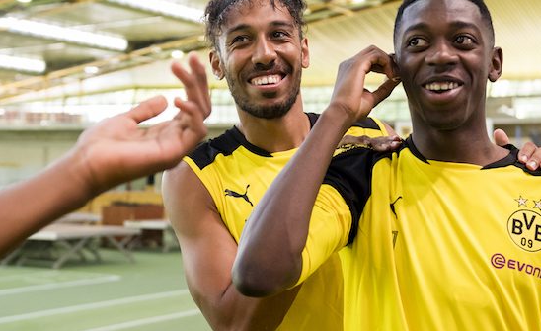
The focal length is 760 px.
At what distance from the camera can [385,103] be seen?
30.8 meters

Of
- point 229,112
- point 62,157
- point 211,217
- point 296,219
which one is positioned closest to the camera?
point 62,157

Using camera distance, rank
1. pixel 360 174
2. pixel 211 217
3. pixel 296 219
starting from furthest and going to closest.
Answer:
1. pixel 211 217
2. pixel 360 174
3. pixel 296 219

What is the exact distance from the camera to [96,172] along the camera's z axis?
1094 mm

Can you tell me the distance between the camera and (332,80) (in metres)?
32.3

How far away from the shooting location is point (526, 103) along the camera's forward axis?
102ft

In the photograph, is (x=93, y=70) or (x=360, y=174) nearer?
(x=360, y=174)

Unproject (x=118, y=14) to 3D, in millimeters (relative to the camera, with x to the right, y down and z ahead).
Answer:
(-5449, -5431, 27041)

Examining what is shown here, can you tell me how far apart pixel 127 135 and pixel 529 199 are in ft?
3.61

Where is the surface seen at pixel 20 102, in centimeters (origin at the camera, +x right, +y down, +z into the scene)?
(-1336, -337, 4013)

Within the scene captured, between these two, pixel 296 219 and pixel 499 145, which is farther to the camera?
pixel 499 145

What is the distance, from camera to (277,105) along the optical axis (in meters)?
2.43

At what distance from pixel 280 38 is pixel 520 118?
25906 mm

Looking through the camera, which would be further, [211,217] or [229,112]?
[229,112]

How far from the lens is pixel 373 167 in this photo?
6.49 ft

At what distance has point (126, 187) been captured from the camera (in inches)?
1091

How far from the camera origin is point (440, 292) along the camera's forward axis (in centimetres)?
176

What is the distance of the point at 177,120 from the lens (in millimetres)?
1226

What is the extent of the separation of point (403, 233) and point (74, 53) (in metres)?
33.3

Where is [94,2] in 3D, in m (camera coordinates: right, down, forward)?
(-5.77, -5.34, 24.61)

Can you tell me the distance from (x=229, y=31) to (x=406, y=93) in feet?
2.46

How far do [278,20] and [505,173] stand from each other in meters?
0.90

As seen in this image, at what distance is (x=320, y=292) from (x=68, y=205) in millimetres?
1357
